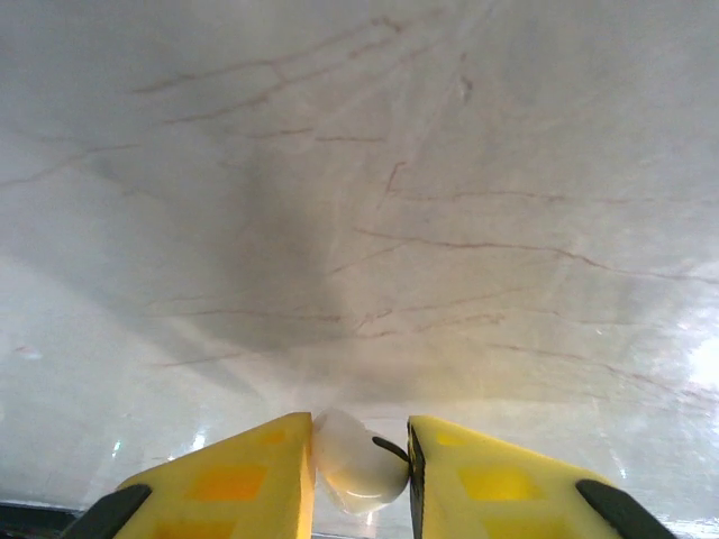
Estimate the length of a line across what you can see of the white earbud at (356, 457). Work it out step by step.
Physical span ≈ 1.4 cm
Opposite edges: (332, 494), (373, 432)
Span in pixels = √((373 - 332)² + (494 - 432)²) = 74 px
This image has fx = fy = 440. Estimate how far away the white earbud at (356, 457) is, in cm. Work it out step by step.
Depth = focal length × physical span / span in pixels = 440 × 1.4 / 74 = 8.3 cm
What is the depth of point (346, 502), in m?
0.09
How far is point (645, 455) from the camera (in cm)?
10.2
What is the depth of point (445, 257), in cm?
6.3
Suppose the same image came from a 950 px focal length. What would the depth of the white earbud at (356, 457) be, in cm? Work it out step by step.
Depth = focal length × physical span / span in pixels = 950 × 1.4 / 74 = 18.0 cm
